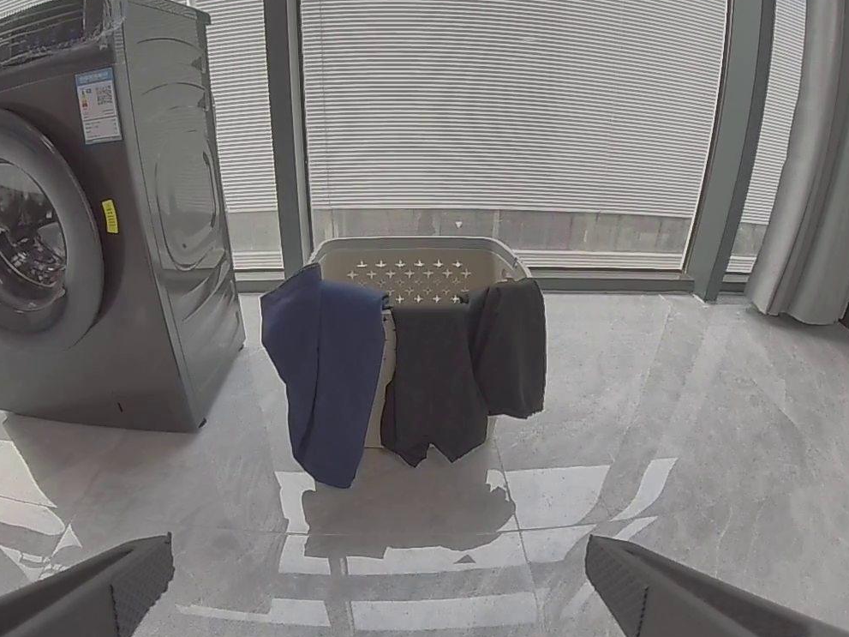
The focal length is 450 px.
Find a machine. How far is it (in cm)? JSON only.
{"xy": [55, 141], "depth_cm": 59.4}
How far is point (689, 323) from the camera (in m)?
1.272
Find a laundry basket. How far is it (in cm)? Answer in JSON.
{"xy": [415, 270], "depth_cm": 92.8}
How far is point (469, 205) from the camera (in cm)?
144.4
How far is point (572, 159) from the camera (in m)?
1.357
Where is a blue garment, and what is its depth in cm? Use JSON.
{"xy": [324, 329], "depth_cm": 67.4}
